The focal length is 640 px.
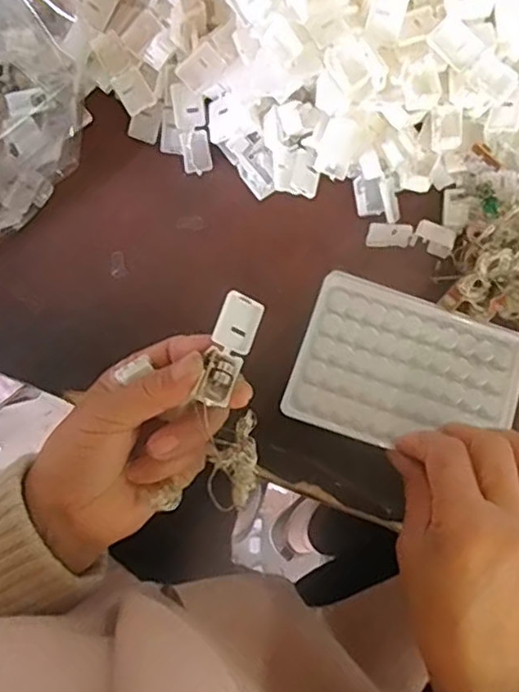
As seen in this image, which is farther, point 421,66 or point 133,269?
point 133,269

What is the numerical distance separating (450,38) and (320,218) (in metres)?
0.128

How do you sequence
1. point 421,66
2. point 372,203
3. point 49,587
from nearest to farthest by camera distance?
1. point 49,587
2. point 421,66
3. point 372,203

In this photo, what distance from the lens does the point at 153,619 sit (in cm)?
29.5

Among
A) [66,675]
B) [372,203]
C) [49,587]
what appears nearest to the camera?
[66,675]

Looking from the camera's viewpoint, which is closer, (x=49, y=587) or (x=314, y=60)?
(x=49, y=587)

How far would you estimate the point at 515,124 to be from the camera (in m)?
0.368

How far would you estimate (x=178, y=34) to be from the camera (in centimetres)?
38.4

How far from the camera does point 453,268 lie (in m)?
0.401

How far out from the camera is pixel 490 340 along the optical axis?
385 millimetres

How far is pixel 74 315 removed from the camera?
1.346 feet

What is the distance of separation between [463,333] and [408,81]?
0.493ft

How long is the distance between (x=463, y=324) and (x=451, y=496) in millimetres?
130

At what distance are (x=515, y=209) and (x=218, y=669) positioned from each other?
29.4cm

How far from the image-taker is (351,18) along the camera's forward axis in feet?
1.172

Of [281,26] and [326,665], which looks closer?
[281,26]

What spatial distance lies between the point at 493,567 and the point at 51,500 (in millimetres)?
210

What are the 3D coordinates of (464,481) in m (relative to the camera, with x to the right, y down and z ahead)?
(0.096, 0.064, 0.296)

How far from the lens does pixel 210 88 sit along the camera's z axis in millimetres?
399

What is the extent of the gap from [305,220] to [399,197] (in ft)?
0.205

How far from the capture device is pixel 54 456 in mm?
317

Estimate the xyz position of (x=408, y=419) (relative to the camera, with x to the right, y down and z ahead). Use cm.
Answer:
(8.7, 4.3, 36.9)

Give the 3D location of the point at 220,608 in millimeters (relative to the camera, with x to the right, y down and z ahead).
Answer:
(-26, 177, 430)
